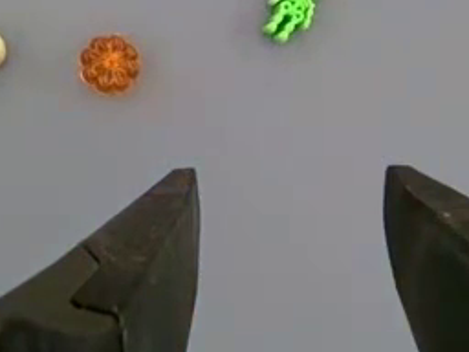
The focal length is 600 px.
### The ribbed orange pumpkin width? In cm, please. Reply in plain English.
Side to side, the width of the ribbed orange pumpkin is about 2.3 centimetres.

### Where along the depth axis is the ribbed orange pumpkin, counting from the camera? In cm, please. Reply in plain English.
By my estimate, the ribbed orange pumpkin is 23.1 centimetres from the camera.

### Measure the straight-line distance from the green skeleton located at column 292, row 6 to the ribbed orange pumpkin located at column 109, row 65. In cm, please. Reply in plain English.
The estimated distance from the ribbed orange pumpkin to the green skeleton is 7.8 centimetres.

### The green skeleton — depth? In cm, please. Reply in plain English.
From where the picture was taken, the green skeleton is about 24.7 centimetres away.

